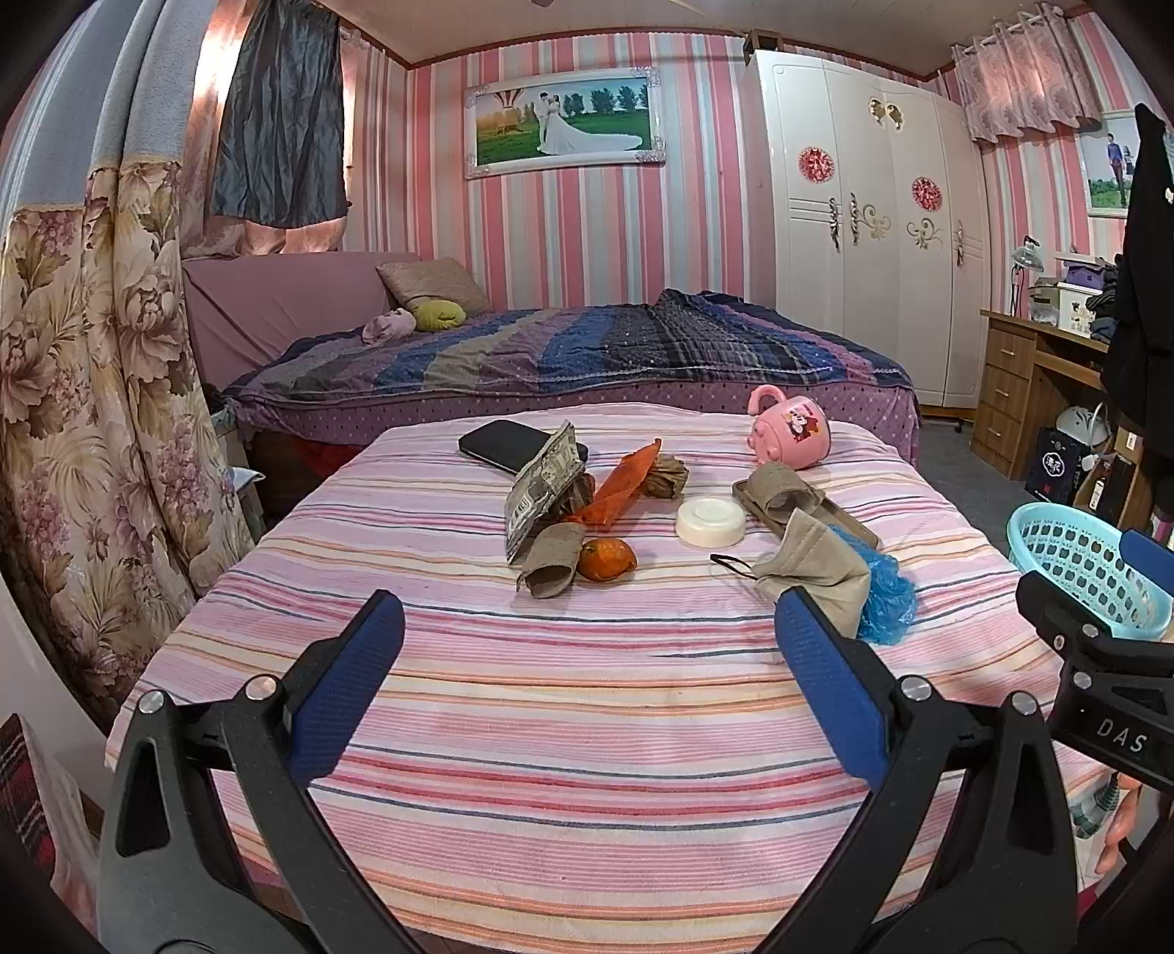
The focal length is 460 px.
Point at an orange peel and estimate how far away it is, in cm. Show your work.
Position in the image: (606, 560)
Edges: (607, 537), (607, 582)
Size in pixels = 582 - 537 = 45 px
Physical size ≈ 3.2 cm
Distance from the camera = focal length · physical size / size in pixels = 460 · 3.2 / 45 = 32.7 cm
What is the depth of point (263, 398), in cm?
113.8
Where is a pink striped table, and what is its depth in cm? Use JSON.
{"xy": [588, 705], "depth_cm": 21.7}
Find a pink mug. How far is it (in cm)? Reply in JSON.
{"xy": [793, 437], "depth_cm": 43.6}
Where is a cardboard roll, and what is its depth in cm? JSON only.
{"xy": [551, 566], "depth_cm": 30.4}
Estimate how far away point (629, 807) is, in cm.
15.8
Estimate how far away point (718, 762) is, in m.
0.176
